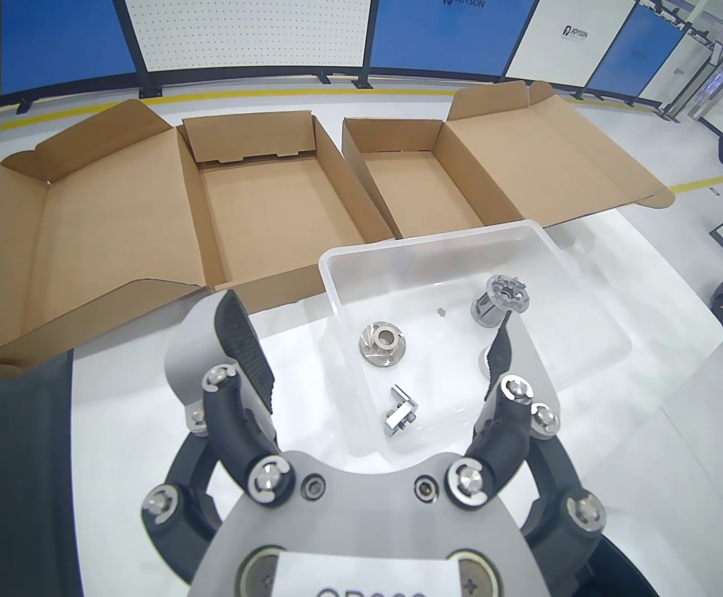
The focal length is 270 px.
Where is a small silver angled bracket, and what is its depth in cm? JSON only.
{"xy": [399, 411], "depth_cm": 28.0}
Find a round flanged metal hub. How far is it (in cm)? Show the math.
Location: (384, 344)
Edge pixels: (382, 321), (382, 367)
Apparent span = 367 − 321 = 46 px
True span ≈ 5.4 cm
Distance = focal length × true span ÷ apparent span = 270 × 5.4 ÷ 46 = 31.7 cm
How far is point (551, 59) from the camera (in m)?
2.219
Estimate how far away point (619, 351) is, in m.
0.273
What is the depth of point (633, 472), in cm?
29.3
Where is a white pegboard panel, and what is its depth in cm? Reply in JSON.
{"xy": [248, 33], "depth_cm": 140.8}
